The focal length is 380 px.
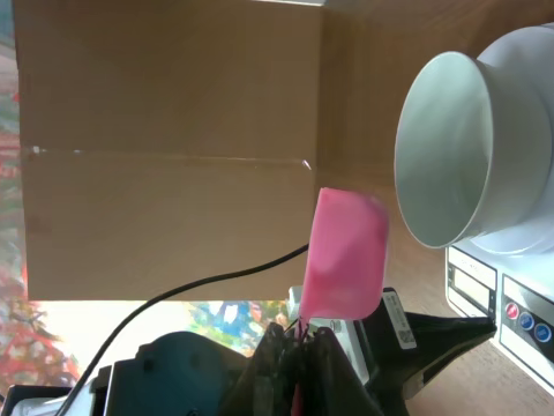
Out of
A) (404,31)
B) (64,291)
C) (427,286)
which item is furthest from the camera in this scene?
(64,291)

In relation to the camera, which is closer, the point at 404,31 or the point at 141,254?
the point at 404,31

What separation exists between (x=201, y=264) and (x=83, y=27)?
2.196 feet

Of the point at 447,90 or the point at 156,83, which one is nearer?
the point at 447,90

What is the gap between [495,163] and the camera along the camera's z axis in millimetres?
173

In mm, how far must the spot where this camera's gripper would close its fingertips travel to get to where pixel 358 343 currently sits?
94

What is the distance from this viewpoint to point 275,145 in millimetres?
1029

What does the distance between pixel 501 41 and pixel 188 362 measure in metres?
0.270

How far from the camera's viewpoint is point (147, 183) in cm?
102.3

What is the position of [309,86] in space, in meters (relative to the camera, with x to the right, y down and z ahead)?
(0.091, -0.330, 1.011)

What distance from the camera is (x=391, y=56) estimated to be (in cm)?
51.2

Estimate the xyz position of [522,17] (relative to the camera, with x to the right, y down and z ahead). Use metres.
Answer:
(0.184, -0.142, 0.264)

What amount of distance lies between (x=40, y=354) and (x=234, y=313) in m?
1.278

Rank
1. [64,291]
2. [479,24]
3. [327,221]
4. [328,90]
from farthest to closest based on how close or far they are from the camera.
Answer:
1. [64,291]
2. [328,90]
3. [479,24]
4. [327,221]

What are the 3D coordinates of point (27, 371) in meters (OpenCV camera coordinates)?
(-1.642, 1.078, 2.595)

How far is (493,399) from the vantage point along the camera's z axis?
0.291m

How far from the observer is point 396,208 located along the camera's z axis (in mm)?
491

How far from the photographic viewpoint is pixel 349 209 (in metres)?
0.108

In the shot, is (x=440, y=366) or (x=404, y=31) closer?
(x=440, y=366)

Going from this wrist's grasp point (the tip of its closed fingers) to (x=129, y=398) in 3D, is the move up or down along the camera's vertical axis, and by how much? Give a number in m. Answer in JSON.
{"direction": "down", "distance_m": 0.061}

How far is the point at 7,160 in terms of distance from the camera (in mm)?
2400

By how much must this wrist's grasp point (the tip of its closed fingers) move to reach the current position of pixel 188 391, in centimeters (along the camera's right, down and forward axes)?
(-5.1, 5.6, 9.5)

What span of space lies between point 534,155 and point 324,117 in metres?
0.776

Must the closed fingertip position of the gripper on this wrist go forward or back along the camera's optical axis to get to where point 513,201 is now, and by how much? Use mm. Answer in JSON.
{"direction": "forward", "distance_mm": 95}

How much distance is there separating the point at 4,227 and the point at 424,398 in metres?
2.759

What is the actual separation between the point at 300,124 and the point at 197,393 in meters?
0.902

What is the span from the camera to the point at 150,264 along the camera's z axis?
106.1 cm
